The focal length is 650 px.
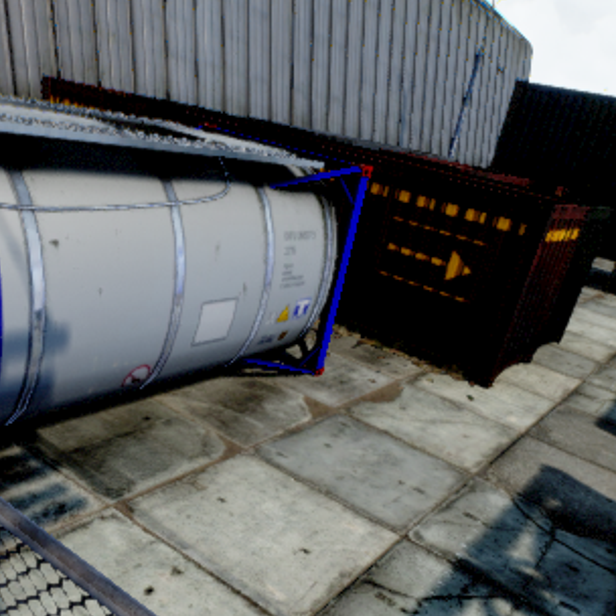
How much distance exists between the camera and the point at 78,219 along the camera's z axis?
5.71m

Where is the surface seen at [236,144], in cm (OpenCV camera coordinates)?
(-88, -189, 837)

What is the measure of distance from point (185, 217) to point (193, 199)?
0.82 feet

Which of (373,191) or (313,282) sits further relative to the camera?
(373,191)

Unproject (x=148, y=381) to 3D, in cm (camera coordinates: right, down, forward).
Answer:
(-180, 86, 725)

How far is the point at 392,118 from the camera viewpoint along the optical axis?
122ft

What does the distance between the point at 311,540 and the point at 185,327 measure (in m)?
2.69

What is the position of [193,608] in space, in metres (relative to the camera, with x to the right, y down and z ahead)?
(-0.87, 2.27, 4.55)

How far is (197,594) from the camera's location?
471 centimetres

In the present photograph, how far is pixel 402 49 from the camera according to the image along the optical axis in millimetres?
37267

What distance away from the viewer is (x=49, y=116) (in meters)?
6.49

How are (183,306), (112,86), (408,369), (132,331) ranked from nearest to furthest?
(132,331)
(183,306)
(408,369)
(112,86)

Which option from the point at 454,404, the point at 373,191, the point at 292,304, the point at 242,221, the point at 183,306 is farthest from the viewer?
the point at 373,191

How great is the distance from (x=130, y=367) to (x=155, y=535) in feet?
6.47

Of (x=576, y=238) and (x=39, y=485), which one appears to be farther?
(x=576, y=238)

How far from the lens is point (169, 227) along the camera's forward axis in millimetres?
6591

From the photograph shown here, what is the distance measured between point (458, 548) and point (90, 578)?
513cm

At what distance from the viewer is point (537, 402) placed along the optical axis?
429 inches

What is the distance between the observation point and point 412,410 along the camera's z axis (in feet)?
30.7

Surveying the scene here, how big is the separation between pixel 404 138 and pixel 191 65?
55.6 feet

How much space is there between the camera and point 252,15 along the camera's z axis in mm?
26996

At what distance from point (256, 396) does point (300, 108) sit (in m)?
23.5

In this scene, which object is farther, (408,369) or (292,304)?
(408,369)
